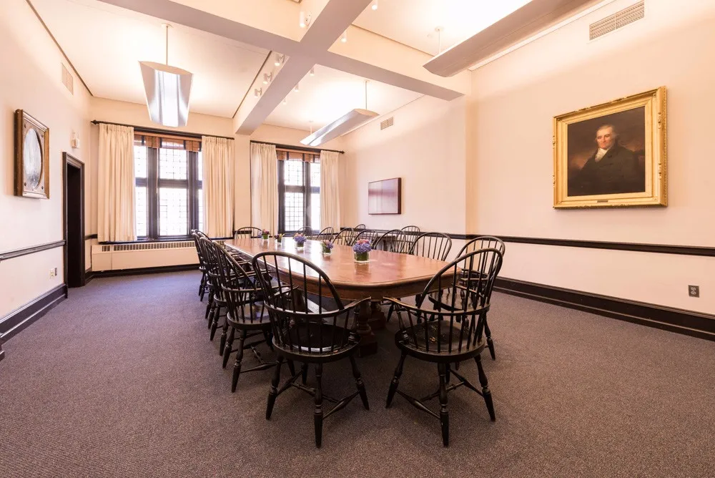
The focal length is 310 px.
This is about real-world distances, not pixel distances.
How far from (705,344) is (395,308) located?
281cm

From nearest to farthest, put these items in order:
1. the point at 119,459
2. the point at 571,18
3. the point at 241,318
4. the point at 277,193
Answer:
1. the point at 119,459
2. the point at 241,318
3. the point at 571,18
4. the point at 277,193

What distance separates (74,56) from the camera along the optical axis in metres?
4.05

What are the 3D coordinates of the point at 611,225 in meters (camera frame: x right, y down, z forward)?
(2.70, -0.15, 3.30)

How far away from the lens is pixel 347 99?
5.51 meters

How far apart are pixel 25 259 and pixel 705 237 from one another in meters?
6.37

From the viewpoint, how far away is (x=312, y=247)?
3682 mm

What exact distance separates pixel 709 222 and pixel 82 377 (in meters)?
5.07

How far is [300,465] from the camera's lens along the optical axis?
53.7 inches

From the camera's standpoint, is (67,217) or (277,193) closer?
(67,217)

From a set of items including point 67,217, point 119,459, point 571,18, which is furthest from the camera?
point 67,217

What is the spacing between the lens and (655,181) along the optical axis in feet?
9.62

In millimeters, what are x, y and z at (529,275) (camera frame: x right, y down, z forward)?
(2250, 473, 4078)

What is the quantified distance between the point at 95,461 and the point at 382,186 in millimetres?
5730

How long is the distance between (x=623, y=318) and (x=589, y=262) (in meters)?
0.64

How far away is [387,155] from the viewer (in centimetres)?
638

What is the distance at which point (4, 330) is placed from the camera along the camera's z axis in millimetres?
2668

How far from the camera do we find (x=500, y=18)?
8.66 ft

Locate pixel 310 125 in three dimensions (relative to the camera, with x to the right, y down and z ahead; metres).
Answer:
(-1.04, -2.53, 6.95)

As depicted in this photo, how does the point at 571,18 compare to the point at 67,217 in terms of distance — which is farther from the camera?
the point at 67,217

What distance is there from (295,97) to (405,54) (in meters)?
2.23

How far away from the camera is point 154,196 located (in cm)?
601

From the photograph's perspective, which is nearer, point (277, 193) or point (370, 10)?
point (370, 10)
